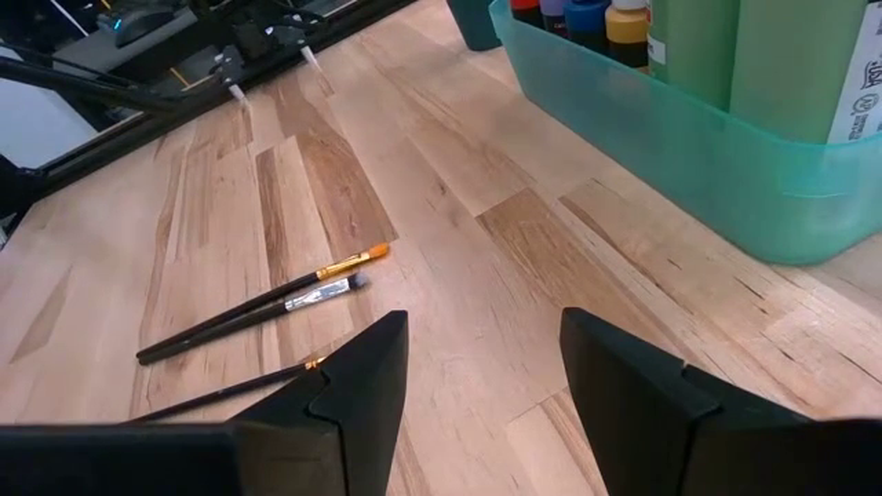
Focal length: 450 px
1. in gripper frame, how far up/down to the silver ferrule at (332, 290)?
In the gripper's own frame, the vertical correction needed to align with the silver ferrule at (332, 290) is 5.8 centimetres down.
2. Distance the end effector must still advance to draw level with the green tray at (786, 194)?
The green tray at (786, 194) is 5.1 centimetres ahead.
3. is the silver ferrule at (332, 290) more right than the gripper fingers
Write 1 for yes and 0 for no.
0
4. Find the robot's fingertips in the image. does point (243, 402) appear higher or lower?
Point (243, 402) is lower in the image.
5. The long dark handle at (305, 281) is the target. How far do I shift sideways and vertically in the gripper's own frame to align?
The in-plane displacement from the gripper axis to the long dark handle at (305, 281) amounts to 10.0 centimetres left and 6.0 centimetres down.
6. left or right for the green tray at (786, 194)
Confirmed: right.
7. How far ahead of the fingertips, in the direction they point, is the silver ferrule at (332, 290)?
13.9 centimetres ahead.
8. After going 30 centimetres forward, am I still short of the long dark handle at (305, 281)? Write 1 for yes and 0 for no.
0
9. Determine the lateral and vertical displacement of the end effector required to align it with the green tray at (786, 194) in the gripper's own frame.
The sideways and vertical offset from the gripper's axis to the green tray at (786, 194) is 10.4 centimetres right and 2.0 centimetres up.
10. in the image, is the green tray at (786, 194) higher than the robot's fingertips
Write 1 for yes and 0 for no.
1.
